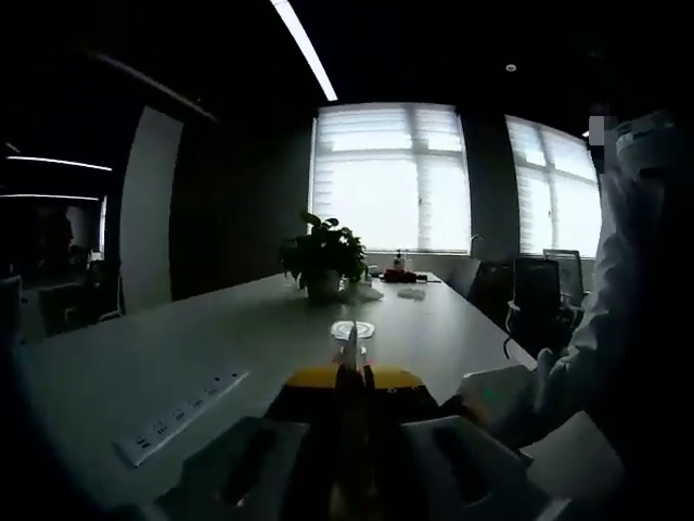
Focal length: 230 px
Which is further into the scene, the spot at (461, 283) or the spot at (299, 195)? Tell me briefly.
The spot at (299, 195).

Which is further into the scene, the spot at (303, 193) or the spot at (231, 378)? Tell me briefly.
The spot at (303, 193).

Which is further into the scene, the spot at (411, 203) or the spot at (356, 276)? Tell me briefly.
The spot at (411, 203).

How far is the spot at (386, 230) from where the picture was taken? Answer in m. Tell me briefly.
About 2.37 m from the camera.

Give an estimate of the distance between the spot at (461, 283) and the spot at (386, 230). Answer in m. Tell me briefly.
Around 1.35 m.

